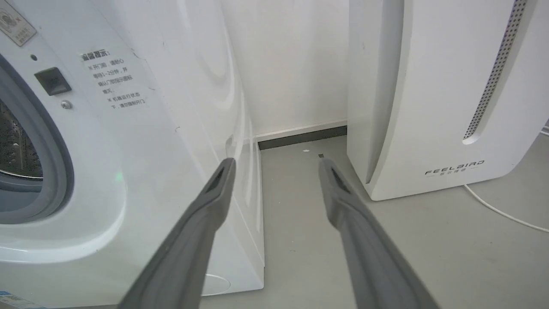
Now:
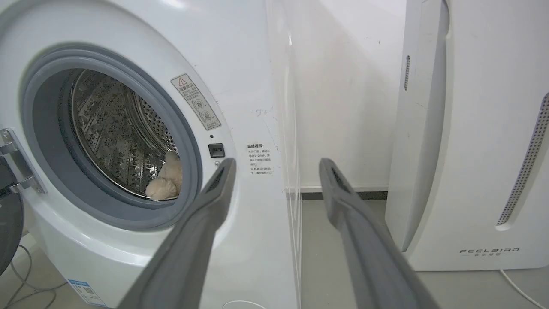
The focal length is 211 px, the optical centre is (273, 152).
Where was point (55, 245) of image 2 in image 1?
out of view
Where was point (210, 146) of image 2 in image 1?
[39, 75]
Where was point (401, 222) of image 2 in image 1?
[362, 154]
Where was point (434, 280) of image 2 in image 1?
[398, 208]
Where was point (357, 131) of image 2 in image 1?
[308, 60]
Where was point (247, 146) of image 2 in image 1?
[82, 58]
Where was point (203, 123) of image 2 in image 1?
[8, 35]
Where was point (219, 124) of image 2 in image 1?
[35, 31]
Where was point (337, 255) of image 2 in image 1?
[301, 201]
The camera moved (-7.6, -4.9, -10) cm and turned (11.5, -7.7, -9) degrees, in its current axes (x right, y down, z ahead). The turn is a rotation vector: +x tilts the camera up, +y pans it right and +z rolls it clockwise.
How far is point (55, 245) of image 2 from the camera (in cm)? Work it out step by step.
Same point in image 1: out of view, so can't triangulate
Depth ≈ 45.8 cm
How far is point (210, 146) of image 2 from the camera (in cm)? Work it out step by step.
Same point in image 1: (39, 75)
Lens distortion: too large to triangulate
Depth ≈ 31.3 cm
